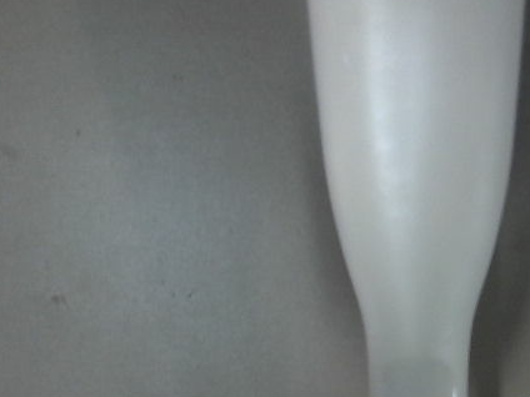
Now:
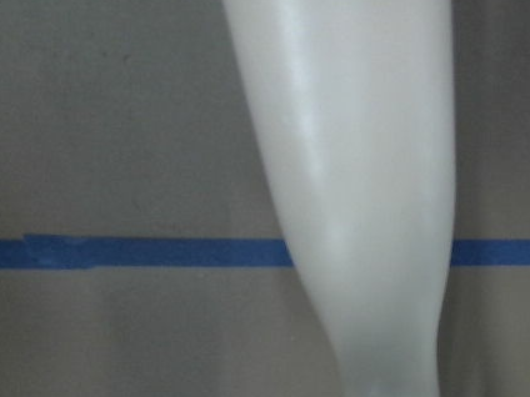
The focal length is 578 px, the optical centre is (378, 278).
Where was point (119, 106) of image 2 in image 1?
[185, 331]
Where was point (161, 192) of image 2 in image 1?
[223, 393]
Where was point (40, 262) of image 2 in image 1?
out of view
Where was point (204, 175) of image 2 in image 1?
[258, 376]
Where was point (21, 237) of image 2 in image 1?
out of view
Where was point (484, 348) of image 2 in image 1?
out of view
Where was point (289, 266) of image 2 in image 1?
out of view
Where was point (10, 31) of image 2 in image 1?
[99, 286]
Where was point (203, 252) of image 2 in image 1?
out of view
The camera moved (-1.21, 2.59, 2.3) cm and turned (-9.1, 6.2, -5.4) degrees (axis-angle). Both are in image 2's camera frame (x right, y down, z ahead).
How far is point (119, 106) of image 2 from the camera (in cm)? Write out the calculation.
In image 1: (185, 331)
Lens distortion: small
Without the rotation = (185, 331) rotated by (9.1, -6.2, 5.4) degrees = (112, 217)
Disparity in y = 217 - 106 = 111 px
Pixels from centre = 217 - 278 = -61 px
Depth = (focal length × move down - pixels from centre × move ahead) / disparity = (578 × 2.59 - (-61) × 2.3) / 111 = (1497.02 - (-140.3)) / 111 = 1637.32 / 111 = 14.8 cm
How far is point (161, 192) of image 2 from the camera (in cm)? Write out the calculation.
In image 1: (223, 393)
Lens distortion: small
Without the rotation = (223, 393) rotated by (9.1, -6.2, 5.4) degrees = (151, 284)
Disparity in y = 284 - 192 = 92 px
Pixels from centre = 284 - 278 = 6 px
Depth = (focal length × move down - pixels from centre × move ahead) / disparity = (578 × 2.59 - 6 × 2.3) / 92 = (1497.02 - 13.8) / 92 = 1483.22 / 92 = 16.1 cm
